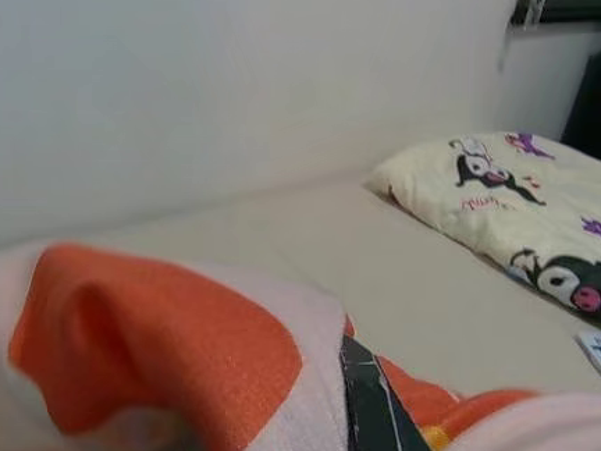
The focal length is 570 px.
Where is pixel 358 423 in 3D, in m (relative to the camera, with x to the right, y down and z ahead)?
(0.007, 0.026, 0.073)

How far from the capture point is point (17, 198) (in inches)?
34.27

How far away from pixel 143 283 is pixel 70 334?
0.056ft

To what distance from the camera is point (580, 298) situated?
3.135ft

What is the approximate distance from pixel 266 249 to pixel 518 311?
43.4cm

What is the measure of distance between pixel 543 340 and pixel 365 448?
91.4cm

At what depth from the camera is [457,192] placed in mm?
1192

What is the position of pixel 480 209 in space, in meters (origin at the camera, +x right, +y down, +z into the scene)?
(0.351, -0.030, 1.127)

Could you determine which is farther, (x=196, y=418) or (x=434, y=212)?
(x=434, y=212)

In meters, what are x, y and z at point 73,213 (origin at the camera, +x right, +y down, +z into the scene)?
(-0.382, -0.020, 0.932)

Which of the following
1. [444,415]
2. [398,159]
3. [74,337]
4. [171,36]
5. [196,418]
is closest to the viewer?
[196,418]

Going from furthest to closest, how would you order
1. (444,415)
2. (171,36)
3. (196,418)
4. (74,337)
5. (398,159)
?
(398,159)
(171,36)
(444,415)
(74,337)
(196,418)

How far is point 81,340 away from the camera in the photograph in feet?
0.291

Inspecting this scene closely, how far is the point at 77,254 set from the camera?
95 mm

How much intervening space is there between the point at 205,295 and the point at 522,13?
1.585m

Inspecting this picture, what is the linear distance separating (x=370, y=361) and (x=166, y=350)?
32 millimetres

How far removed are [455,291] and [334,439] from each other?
937 mm

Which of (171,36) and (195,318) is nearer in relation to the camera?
(195,318)

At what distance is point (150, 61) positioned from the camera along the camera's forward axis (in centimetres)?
90.3

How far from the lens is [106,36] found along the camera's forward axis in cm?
84.6

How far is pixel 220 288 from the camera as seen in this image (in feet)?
0.275

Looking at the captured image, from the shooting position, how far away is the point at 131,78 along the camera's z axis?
2.937 feet

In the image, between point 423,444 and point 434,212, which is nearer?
point 423,444
